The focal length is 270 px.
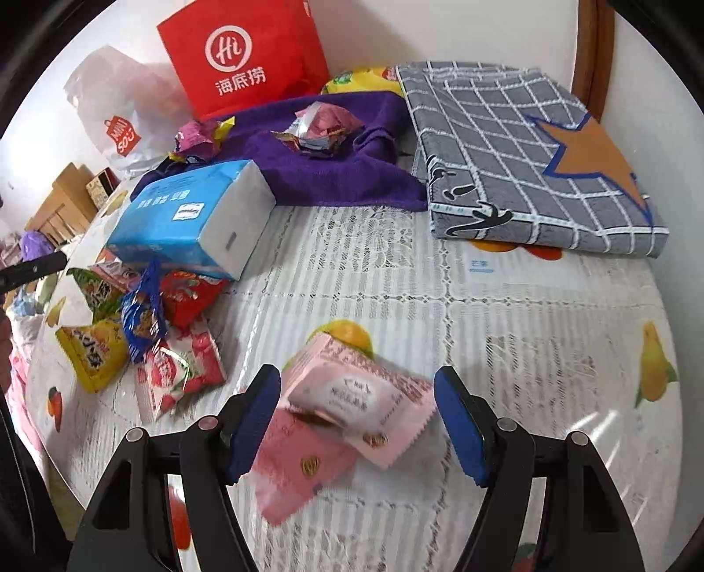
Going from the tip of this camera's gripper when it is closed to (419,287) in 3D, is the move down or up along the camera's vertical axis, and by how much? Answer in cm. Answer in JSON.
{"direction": "up", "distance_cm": 4.4}

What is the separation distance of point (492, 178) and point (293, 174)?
15.2 centimetres

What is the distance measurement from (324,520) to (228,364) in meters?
0.111

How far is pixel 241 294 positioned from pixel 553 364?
0.693 ft

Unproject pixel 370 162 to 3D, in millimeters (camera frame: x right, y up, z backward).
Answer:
(10, 101, -182)

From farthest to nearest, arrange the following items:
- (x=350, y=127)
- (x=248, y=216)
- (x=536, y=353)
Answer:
(x=350, y=127) > (x=248, y=216) > (x=536, y=353)

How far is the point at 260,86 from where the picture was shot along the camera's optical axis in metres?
0.292

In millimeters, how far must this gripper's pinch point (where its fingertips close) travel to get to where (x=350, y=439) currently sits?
34

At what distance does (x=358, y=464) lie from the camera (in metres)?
0.117

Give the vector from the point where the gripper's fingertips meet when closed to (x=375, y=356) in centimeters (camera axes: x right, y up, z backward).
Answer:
(0.9, 0.5, -1.9)

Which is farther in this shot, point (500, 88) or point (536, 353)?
point (500, 88)

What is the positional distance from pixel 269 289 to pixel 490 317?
0.145 m

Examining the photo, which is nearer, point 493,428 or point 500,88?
point 493,428

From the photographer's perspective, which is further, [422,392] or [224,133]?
[224,133]

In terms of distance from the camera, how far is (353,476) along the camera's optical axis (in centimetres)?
11.4

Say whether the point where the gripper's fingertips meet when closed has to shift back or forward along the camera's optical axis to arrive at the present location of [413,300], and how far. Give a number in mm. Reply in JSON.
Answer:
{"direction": "forward", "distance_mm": 33}

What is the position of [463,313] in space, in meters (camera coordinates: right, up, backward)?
(0.063, -0.009, -0.152)

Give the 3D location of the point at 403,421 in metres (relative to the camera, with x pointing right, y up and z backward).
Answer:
(0.020, -0.052, -0.107)

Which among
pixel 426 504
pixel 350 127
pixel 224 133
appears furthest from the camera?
pixel 224 133

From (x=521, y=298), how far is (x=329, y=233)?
14.4 centimetres

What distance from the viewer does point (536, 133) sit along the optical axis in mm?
213

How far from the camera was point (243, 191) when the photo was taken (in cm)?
17.6

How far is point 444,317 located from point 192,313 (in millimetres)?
161

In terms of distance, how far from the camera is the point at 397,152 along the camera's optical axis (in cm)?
21.9

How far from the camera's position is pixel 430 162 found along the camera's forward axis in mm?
168

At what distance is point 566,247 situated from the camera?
0.155m

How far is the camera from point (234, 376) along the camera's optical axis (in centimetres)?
15.1
